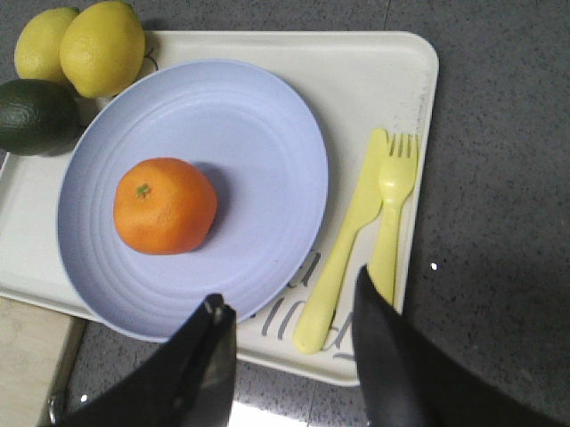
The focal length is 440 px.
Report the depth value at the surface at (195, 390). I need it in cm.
Somewhere near 7.9 centimetres.

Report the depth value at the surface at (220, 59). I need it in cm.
Somewhere near 36.3 centimetres.

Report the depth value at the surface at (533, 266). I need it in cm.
Somewhere near 28.1 centimetres.

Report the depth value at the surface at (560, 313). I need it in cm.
Somewhere near 26.9 centimetres.

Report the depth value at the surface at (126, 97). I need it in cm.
Somewhere near 37.3 centimetres.

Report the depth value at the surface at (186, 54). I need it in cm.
Somewhere near 40.7 centimetres.

